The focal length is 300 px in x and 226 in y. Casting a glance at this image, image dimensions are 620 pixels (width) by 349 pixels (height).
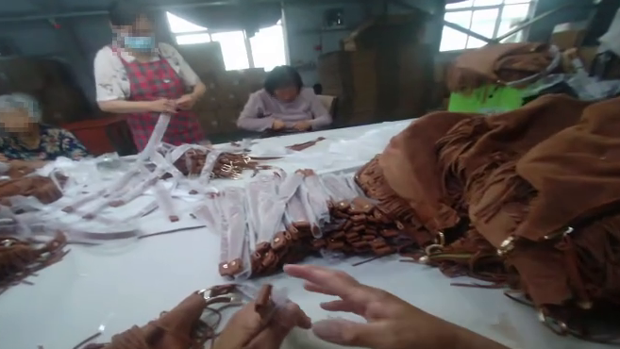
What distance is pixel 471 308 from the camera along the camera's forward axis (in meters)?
0.385

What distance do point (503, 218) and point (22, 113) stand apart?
2.178 metres

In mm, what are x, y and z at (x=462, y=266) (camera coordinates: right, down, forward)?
(218, 179, 452)

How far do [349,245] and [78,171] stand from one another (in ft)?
3.415

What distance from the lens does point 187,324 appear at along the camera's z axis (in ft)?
1.027

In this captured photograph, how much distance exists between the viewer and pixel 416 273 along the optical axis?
45.8 cm

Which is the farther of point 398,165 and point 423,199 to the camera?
point 398,165

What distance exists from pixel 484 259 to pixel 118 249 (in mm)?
650

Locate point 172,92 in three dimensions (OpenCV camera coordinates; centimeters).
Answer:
(-75.1, -58.9, 160.2)

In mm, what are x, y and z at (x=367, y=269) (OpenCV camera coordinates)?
(89, 200, 470)

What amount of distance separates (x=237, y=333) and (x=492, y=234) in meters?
0.334

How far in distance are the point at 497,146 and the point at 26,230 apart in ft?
3.257

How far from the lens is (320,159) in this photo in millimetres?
1105

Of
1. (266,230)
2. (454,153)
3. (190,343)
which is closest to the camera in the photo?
(190,343)

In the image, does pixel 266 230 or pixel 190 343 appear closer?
pixel 190 343

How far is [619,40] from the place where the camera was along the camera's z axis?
1.650 m

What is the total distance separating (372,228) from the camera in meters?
0.508

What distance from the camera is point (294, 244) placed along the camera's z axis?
18.37 inches

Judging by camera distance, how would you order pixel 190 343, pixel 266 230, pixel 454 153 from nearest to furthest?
1. pixel 190 343
2. pixel 266 230
3. pixel 454 153

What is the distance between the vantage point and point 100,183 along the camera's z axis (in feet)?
3.075

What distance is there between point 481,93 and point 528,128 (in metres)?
1.316

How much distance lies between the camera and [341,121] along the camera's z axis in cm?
600.7
